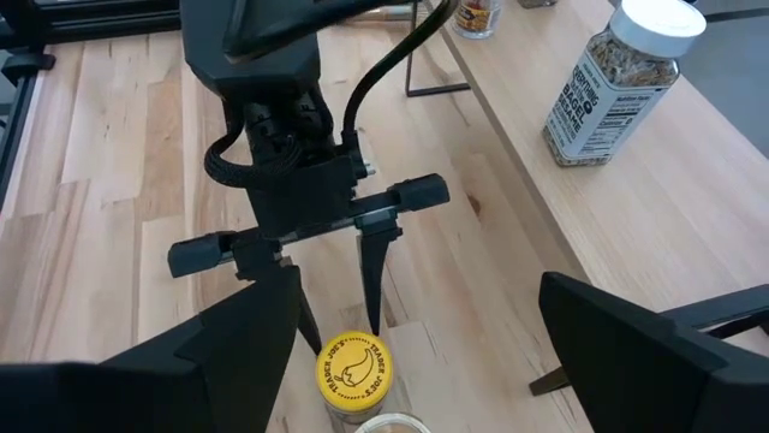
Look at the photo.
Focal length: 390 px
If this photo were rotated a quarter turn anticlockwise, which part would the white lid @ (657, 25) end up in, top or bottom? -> top
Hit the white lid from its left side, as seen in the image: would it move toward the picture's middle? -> no
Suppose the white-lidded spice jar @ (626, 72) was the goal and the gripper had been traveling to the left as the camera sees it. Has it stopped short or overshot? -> overshot
